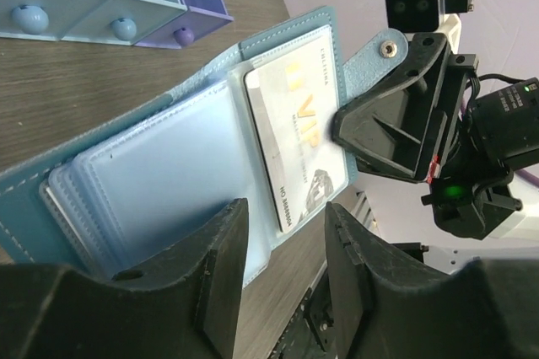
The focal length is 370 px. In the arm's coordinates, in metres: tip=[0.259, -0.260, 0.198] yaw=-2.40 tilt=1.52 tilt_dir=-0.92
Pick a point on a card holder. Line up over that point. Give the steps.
Card holder: at (11, 203)
Spot straight below the gripper: (45, 279)
Gap right in the picture ≈ -0.080 m
Gap up in the picture ≈ -0.025 m, after correcting for the viewing angle (in raw pixels, the point is above the landing spot)
Picture right, in the arm's axes = (cos(yaw), sin(yaw)) = (cos(-2.40), sin(-2.40)) = (-0.737, -0.675)
Picture up, in the arm's axes = (-sin(yaw), cos(yaw)) = (0.675, -0.737)
Move = gap right × picture right + gap up × picture up = -0.080 × (-0.737, -0.675) + (-0.025) × (0.675, -0.737) = (0.042, 0.072) m
New position = tip + move = (0.259, -0.260) + (0.042, 0.072) = (0.301, -0.188) m
Length of the move = √(0.042² + 0.072²) = 0.083 m
Lined up before moving (within 0.02 m)? 0.083 ≥ 0.02, so no
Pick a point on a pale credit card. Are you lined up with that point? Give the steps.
Pale credit card: at (292, 84)
Spot straight below the gripper: (45, 279)
Gap right in the picture ≈ -0.016 m, after correcting for the viewing angle (in raw pixels, the point is right of the landing spot)
Gap up in the picture ≈ 0.047 m
Picture right, in the arm's axes = (cos(yaw), sin(yaw)) = (cos(-2.40), sin(-2.40)) = (-0.737, -0.675)
Picture up, in the arm's axes = (-sin(yaw), cos(yaw)) = (0.675, -0.737)
Move = gap right × picture right + gap up × picture up = -0.016 × (-0.737, -0.675) + 0.047 × (0.675, -0.737) = (0.044, -0.024) m
New position = tip + move = (0.259, -0.260) + (0.044, -0.024) = (0.303, -0.284) m
Length of the move = √(0.044² + (-0.024)²) = 0.050 m
Lined up (within 0.02 m)? 0.050 ≥ 0.02, so no
